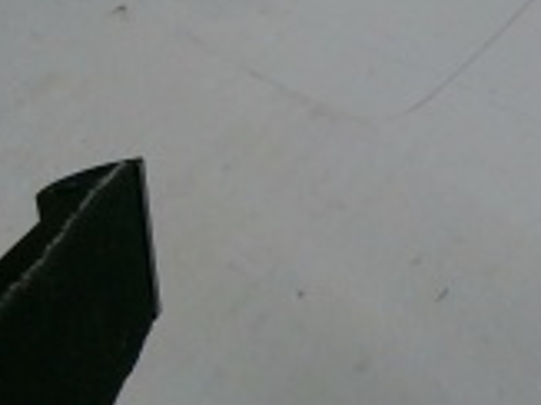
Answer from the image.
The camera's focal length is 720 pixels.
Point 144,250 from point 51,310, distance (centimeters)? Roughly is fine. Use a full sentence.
Point 51,310 lies at a distance from point 144,250 of about 2 centimeters.
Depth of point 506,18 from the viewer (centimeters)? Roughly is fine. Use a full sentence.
Point 506,18 has a depth from the camera of 28 centimeters.
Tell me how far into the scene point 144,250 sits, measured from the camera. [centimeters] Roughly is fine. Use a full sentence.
The range from the camera to point 144,250 is 10 centimeters.
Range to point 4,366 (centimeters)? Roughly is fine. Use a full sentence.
The z-distance from the camera to point 4,366 is 7 centimeters.
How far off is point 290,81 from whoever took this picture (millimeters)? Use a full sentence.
From where the picture was taken, point 290,81 is about 292 millimeters away.
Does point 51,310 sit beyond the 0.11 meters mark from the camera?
no
